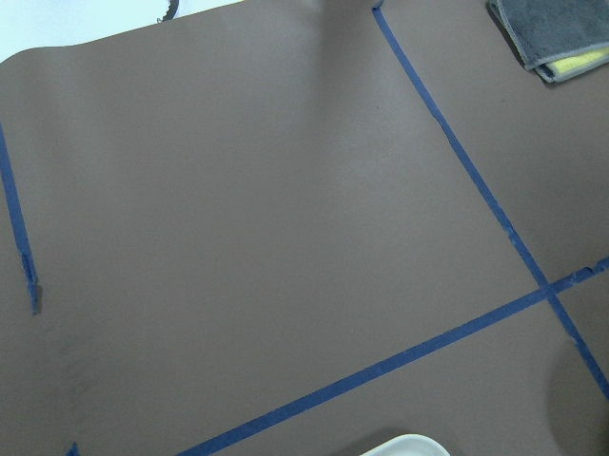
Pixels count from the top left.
pixel (137, 34) depth value: 45.1 cm
dist pixel (534, 417) to pixel (305, 45): 40.2 cm
distance camera to pixel (420, 85): 45.3 cm
depth reading for pixel (534, 417): 34.8 cm
far object pixel (305, 45) vs pixel (78, 303): Pixel (305, 45)
viewer distance to pixel (118, 291): 36.1 cm
